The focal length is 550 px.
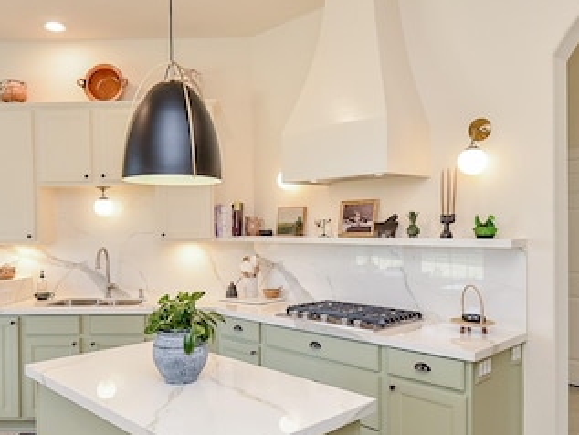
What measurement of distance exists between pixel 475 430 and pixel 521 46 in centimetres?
200

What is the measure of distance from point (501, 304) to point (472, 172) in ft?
2.46

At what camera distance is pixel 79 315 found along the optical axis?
391 centimetres

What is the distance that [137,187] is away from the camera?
4532 millimetres

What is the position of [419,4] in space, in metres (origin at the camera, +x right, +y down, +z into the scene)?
(0.78, -1.29, 3.50)

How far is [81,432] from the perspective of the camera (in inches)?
76.6

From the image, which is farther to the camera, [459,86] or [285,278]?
[285,278]

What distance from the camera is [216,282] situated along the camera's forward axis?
4.53 m

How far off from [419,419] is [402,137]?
1538mm

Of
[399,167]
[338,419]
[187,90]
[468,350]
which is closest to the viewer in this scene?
[338,419]

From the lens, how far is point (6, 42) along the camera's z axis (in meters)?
4.54

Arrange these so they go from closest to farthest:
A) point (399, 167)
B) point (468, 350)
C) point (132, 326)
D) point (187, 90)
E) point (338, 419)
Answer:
point (338, 419) → point (187, 90) → point (468, 350) → point (399, 167) → point (132, 326)

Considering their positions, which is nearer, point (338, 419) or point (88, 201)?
point (338, 419)

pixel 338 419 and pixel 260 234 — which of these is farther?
pixel 260 234

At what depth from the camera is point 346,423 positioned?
5.48ft

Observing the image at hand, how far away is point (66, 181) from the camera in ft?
13.8

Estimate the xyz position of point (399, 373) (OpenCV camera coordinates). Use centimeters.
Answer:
(55, 80, 280)

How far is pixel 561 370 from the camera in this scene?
2.96 metres

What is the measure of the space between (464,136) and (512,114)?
0.92 feet

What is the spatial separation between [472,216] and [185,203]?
2.13 meters

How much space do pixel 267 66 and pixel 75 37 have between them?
159cm

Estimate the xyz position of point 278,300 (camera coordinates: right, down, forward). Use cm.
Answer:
(-9, 63, 407)

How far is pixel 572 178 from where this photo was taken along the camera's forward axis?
4.96 meters
